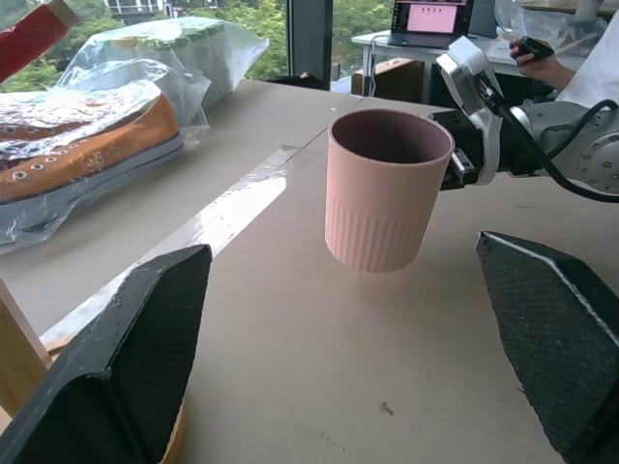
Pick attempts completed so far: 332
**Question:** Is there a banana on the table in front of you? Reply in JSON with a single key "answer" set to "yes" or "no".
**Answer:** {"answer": "no"}

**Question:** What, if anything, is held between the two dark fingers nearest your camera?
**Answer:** Nothing

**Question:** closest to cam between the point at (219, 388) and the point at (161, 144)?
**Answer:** The point at (219, 388).

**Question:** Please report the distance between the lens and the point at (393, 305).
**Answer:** 28.8 centimeters.

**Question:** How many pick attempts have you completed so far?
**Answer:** 332 pick attempts

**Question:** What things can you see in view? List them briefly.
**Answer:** Pink cup, orange shoe in plastic, table, another robot arm, laptop, person's hand, window

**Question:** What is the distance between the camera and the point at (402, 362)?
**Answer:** 24.9 centimeters.

